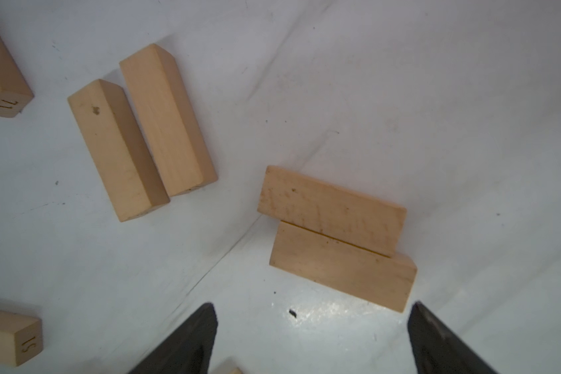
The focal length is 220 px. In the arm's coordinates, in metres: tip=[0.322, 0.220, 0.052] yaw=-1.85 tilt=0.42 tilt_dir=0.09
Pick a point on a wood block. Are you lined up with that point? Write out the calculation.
Wood block: pixel (149, 69)
Going straight down, the gripper lands at: (316, 283)
Offset right in the picture ≈ -0.089 m
Offset up in the picture ≈ 0.108 m
Picture right, in the arm's axes = (cos(yaw), sin(yaw)) = (cos(-1.85), sin(-1.85)) = (-0.276, -0.961)
Picture up, in the arm's axes = (-sin(yaw), cos(yaw)) = (0.961, -0.276)
Move = offset right × picture right + offset up × picture up = -0.089 × (-0.276, -0.961) + 0.108 × (0.961, -0.276) = (0.128, 0.056) m
Goal = tip + move = (0.322, 0.220) + (0.128, 0.056) = (0.450, 0.276) m
Distance to move = √(0.128² + 0.056²) = 0.140 m
Lined up (within 0.02 m)? 0.140 ≥ 0.02, so no
